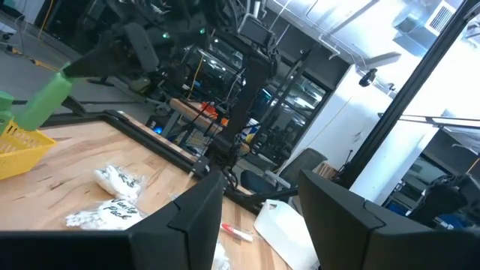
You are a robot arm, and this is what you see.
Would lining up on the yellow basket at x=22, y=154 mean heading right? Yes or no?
No
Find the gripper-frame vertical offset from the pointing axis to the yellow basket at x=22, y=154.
Down: 7.5cm
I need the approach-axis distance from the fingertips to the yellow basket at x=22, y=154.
About 19.4cm
